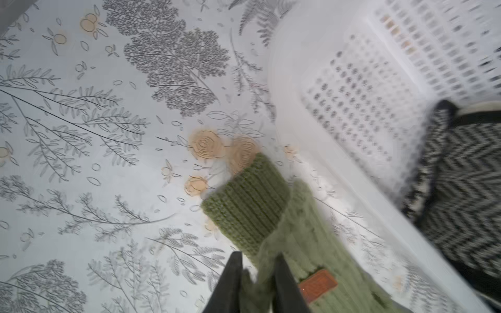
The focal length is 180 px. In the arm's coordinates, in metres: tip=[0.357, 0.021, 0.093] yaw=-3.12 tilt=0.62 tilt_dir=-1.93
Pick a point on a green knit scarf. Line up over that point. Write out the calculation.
Green knit scarf: pixel (253, 226)
Where the gripper would land: (232, 220)
Gap right in the image ≈ 0.021 m
Gap up in the image ≈ -0.006 m
Image right, in the arm's axes = (cos(yaw), sin(yaw)) = (cos(-3.12), sin(-3.12)) = (-1.000, -0.022)
Image up, in the arm's axes = (-sin(yaw), cos(yaw)) = (0.022, -1.000)
Move = gap right × image right + gap up × image up = 0.021 × (-1.000, -0.022) + (-0.006) × (0.022, -1.000) = (-0.021, 0.006) m
New position = tip + move = (0.357, 0.021) + (-0.021, 0.006) = (0.336, 0.027) m
Length of the move = √((-0.021)² + 0.006²) = 0.022 m
Lined up to begin with (within 0.02 m)? 0.022 ≥ 0.02, so no
